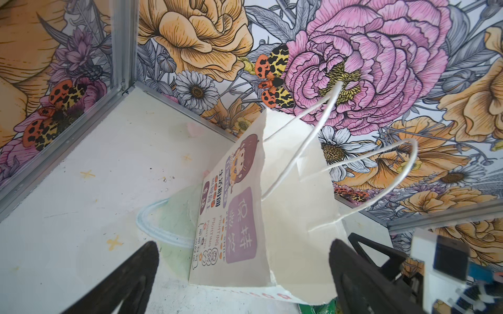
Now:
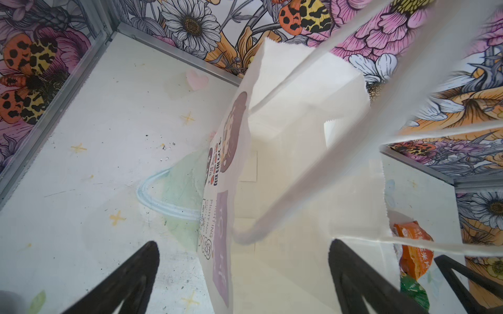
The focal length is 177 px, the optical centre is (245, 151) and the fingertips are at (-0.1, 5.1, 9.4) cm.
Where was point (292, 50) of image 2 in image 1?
[281, 116]
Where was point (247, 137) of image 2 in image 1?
[262, 156]
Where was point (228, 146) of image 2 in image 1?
[243, 165]
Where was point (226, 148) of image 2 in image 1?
[240, 167]
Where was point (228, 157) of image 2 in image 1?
[243, 171]
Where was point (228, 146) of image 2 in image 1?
[242, 165]
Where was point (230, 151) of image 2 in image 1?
[245, 167]
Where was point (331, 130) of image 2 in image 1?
[301, 163]
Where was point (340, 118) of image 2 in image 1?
[307, 157]
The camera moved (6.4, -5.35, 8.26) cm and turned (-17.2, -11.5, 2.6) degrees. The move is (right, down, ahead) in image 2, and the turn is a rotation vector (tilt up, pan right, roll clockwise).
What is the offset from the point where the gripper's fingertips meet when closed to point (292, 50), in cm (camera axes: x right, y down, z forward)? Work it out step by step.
Same point in image 1: (281, 116)
Lens distortion: small
With the camera's turn undone = (281, 116) rotated by (17.2, 11.5, -2.6) degrees = (324, 47)
Shift in x = 324 - 292 = 32 px
Pixels from centre = 324 - 245 = 79 px
Depth = (focal length * move right - pixels from centre * move ahead) / shift = (177 * 6.4 - 79 * 8.26) / 32 = (1132.8 - 652.54) / 32 = 480.26 / 32 = 15.0 cm
Right of the camera ≈ 4.0 cm
Down from the camera ≈ -8.1 cm
Offset = (right, down, depth) - fingertips = (4.0, -8.1, 15.0) - (-0.1, 5.1, 9.4) = (4.1, -13.2, 5.6) cm
Is that point where the fingertips would close? no
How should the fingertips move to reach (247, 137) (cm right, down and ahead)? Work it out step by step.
Same point in image 1: (262, 156)
Lens distortion: small
With the camera's turn undone = (262, 156) rotated by (17.2, 11.5, -2.6) degrees = (300, 99)
Shift in x = 300 - 247 = 53 px
Pixels from centre = 300 - 245 = 55 px
Depth = (focal length * move right - pixels from centre * move ahead) / shift = (177 * 6.4 - 55 * 8.26) / 53 = (1132.8 - 454.3) / 53 = 678.5 / 53 = 12.8 cm
Right of the camera = (x - centre x) * depth / focal length = (247 - 245) * 12.8 / 177 = 0.1 cm
Down from the camera = (y - centre y) * depth / focal length = (137 - 151) * 12.8 / 177 = -1.0 cm
Offset = (right, down, depth) - fingertips = (0.1, -1.0, 12.8) - (-0.1, 5.1, 9.4) = (0.2, -6.1, 3.4) cm
Is that point where the fingertips would close? no
